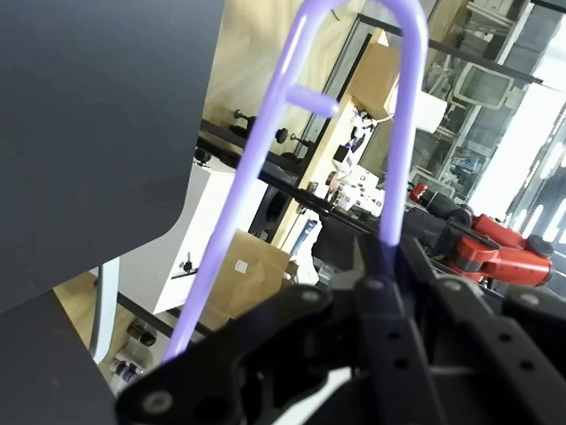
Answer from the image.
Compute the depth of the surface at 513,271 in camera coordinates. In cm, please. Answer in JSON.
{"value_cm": 217}
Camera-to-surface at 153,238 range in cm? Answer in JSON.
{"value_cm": 87}
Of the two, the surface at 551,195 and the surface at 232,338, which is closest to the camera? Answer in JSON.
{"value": "surface at 232,338"}
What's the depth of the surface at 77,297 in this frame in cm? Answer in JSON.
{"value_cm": 194}
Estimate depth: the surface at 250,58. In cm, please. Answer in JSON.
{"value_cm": 235}
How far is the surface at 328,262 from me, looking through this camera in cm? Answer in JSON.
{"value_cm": 208}
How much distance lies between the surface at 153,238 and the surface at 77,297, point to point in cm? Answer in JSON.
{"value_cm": 127}
